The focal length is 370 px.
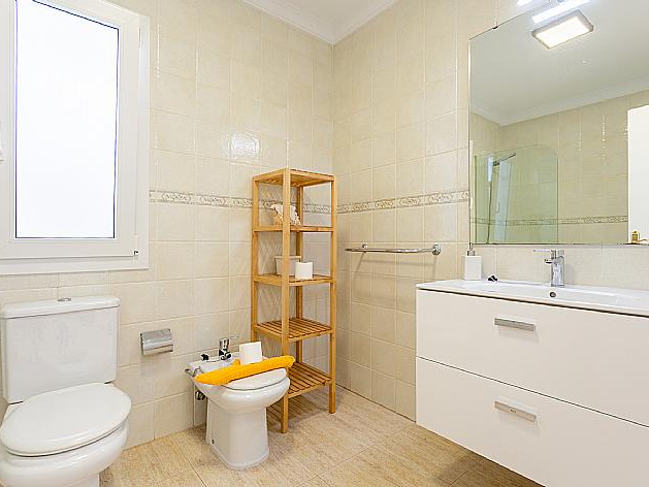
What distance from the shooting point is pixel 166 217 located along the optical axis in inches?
79.2

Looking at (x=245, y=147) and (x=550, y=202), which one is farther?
(x=245, y=147)

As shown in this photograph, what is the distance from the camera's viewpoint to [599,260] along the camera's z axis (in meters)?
1.48

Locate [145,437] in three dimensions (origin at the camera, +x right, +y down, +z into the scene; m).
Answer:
(-0.92, 1.01, 1.94)

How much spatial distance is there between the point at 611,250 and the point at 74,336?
2.23 meters

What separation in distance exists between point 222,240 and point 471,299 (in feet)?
4.69

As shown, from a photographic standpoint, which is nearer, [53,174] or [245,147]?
[53,174]

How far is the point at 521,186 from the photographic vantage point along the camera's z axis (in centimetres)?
173

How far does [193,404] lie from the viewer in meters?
2.10

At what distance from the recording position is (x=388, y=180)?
2.33 meters

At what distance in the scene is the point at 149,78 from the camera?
1952 millimetres

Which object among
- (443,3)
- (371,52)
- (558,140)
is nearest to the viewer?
(558,140)

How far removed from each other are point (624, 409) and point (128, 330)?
2.01 metres

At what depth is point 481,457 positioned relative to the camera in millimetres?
1796

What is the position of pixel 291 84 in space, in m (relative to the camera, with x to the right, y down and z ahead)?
(-0.22, -1.08, 2.52)

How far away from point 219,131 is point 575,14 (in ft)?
5.94

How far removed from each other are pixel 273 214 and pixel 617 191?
172 cm

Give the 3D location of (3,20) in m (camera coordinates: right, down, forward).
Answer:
(-1.33, -0.93, 1.57)

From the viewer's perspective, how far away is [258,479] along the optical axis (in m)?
1.65

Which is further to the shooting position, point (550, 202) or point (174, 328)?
point (174, 328)

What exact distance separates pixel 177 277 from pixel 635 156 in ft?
7.00

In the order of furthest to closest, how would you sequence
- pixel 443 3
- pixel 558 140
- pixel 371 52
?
pixel 371 52 → pixel 443 3 → pixel 558 140

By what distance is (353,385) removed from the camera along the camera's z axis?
256cm
